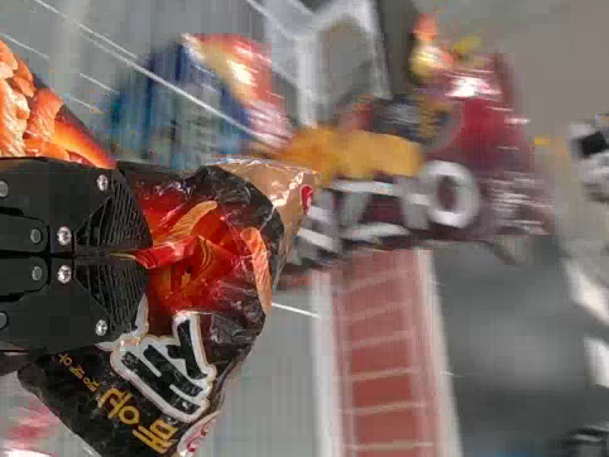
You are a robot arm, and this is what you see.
> Which of these is closer to the viewer: the point at (469,158) or the point at (289,121)?
Options: the point at (289,121) | the point at (469,158)
the point at (469,158)
> Please tell me the depth of the point at (334,306) as seen from the camera.
Options: 44 centimeters | 89 centimeters
44 centimeters
> How far away does the point at (6,197) sit from the point where this was shot?
Options: 54 centimeters | 25 centimeters | 5 centimeters | 11 centimeters
11 centimeters
> How much distance separates the camera from the point at (353,227)?
Options: 66 centimeters | 117 centimeters | 37 centimeters
37 centimeters
> Along the viewing direction, how far away is the point at (498,172)?
Options: 144 centimeters | 71 centimeters | 35 centimeters
35 centimeters
> Any idea how far the point at (498,172) is from the point at (353,227)?
Options: 11 centimeters | 3 centimeters | 5 centimeters | 23 centimeters
11 centimeters
> Depth to the point at (377,188), please.
Options: 21 centimeters | 64 centimeters | 12 centimeters | 37 centimeters
37 centimeters
